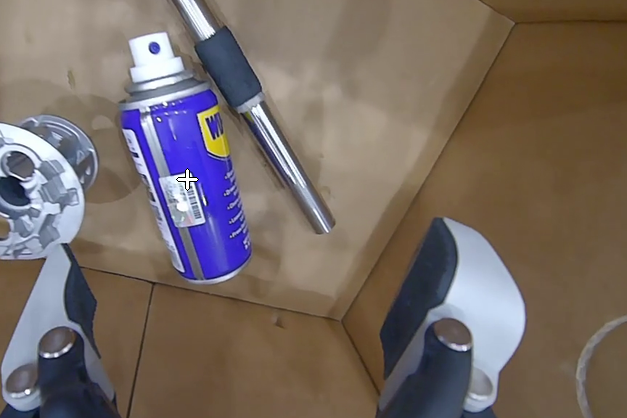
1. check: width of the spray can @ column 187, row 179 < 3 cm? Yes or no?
no
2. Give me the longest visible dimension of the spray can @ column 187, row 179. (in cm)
The true length of the spray can @ column 187, row 179, not its pixel size, is 12.2 cm.
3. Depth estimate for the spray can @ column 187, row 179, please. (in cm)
The camera sees the spray can @ column 187, row 179 at a depth of 16.1 cm.
